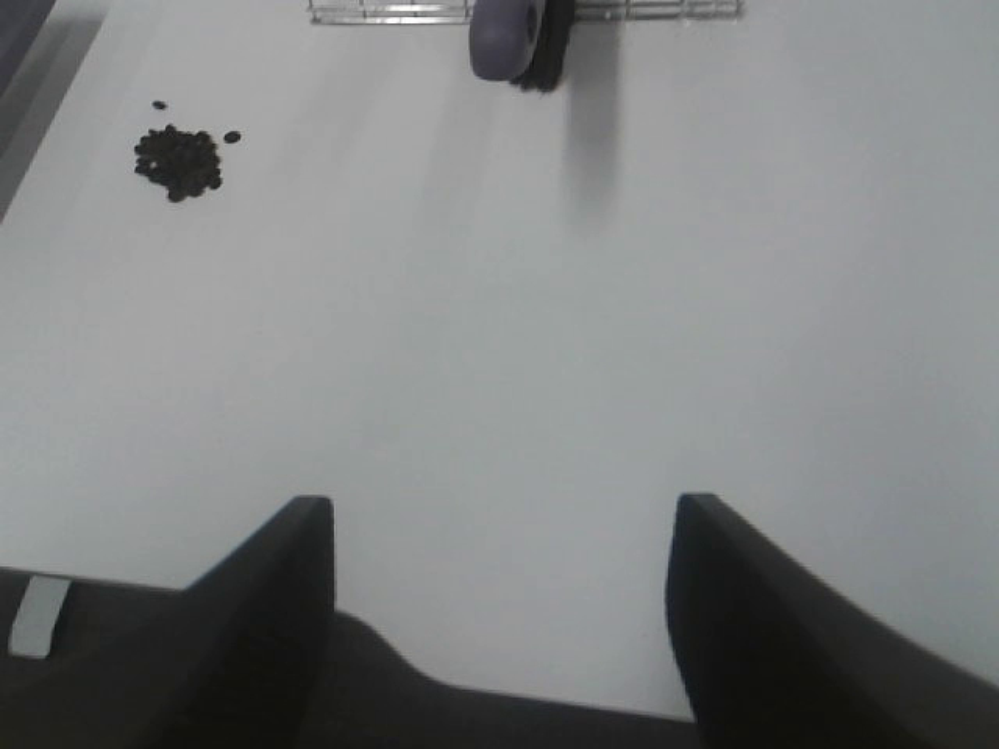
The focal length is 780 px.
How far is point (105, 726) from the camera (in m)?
0.067
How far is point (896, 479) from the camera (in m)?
0.359
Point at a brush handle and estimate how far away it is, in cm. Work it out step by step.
Location: (504, 24)
Edge pixels: (470, 40), (536, 40)
Size in the image = 536 - 470 = 66 px
Actual size ≈ 2.9 cm
Depth = focal length · actual size / size in the image = 780 · 2.9 / 66 = 34.3 cm
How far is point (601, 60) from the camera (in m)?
0.512
